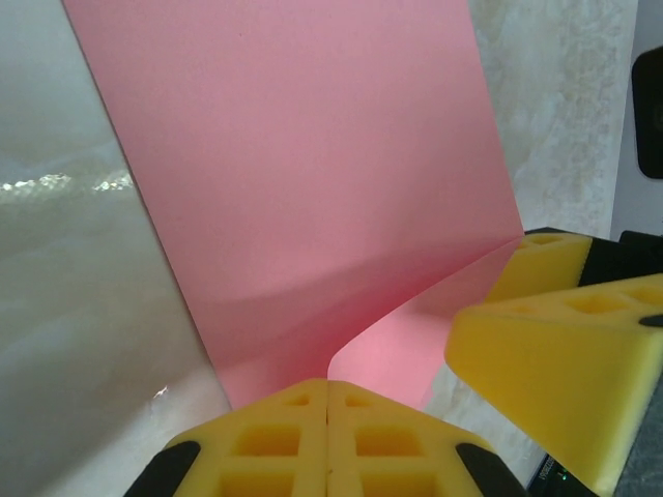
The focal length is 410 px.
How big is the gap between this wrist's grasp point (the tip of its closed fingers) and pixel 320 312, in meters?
0.039

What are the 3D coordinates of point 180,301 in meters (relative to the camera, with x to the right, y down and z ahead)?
(-0.034, 0.012, 0.096)

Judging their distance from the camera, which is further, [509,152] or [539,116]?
[539,116]

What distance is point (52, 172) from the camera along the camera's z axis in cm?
7.4

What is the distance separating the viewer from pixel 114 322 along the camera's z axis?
0.086 meters

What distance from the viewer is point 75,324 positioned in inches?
3.16

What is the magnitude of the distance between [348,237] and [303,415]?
0.232 ft

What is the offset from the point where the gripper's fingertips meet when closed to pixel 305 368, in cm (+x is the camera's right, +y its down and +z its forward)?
(-0.7, 0.2, 3.4)

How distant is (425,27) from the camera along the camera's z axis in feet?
0.486

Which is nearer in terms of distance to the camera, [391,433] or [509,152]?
[391,433]

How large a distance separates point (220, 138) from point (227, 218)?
0.019 metres

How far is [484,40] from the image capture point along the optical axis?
0.604 feet

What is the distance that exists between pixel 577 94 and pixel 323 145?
0.274m

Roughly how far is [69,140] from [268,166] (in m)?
0.046

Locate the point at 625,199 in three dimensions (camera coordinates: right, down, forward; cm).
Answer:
(38.0, -6.7, 51.0)

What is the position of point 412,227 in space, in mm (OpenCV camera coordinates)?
(34, -9, 156)

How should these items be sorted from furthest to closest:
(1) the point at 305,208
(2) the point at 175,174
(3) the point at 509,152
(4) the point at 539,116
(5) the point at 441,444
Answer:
1. (4) the point at 539,116
2. (3) the point at 509,152
3. (1) the point at 305,208
4. (2) the point at 175,174
5. (5) the point at 441,444

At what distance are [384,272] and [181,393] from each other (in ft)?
0.261

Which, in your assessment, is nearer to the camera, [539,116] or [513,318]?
[513,318]

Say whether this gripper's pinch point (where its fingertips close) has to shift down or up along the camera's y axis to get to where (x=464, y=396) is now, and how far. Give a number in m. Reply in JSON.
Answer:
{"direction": "down", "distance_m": 0.047}

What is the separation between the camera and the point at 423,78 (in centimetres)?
15.1

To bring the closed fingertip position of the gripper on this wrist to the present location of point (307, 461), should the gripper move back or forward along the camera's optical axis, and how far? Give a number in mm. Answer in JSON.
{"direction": "back", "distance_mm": 35}

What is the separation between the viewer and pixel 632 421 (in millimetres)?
64

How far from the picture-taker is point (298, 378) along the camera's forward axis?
0.127 meters

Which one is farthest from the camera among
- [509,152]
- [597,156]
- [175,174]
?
[597,156]

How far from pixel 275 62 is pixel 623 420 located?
0.105 m

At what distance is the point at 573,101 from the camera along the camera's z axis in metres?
0.294
